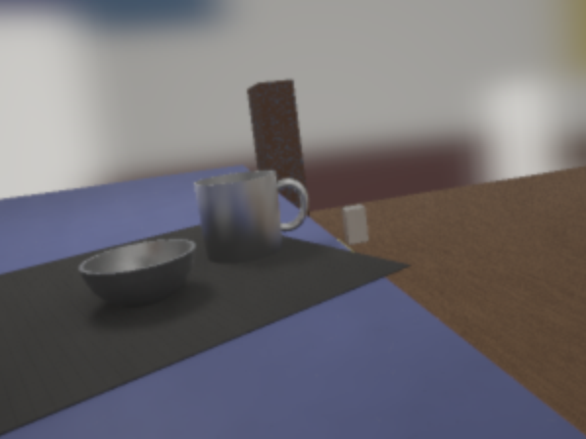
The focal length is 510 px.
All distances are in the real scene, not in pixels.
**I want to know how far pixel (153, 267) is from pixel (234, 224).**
Approximately 124 mm

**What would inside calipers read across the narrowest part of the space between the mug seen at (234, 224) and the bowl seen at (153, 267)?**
Approximately 46 mm

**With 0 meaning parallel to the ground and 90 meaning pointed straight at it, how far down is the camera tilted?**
Approximately 12°

